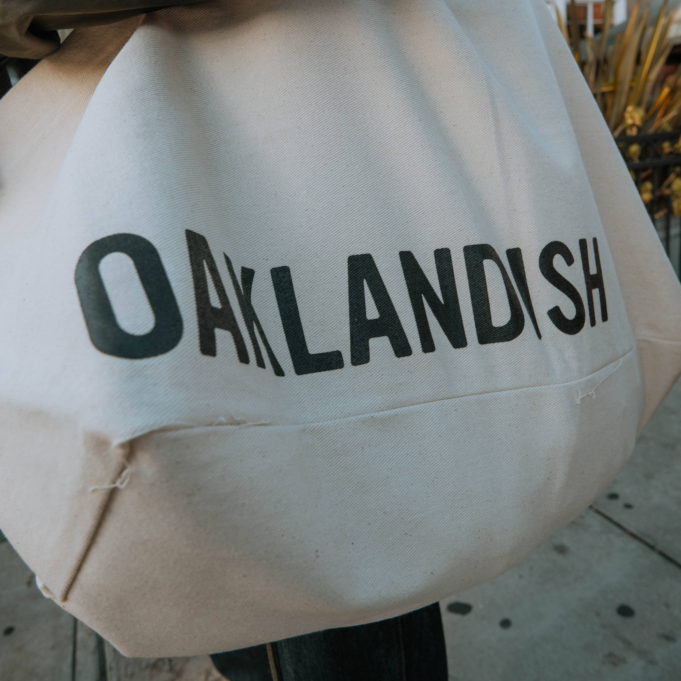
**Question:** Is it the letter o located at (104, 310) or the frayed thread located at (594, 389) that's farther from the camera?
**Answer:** The frayed thread.

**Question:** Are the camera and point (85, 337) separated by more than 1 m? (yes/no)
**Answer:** No.

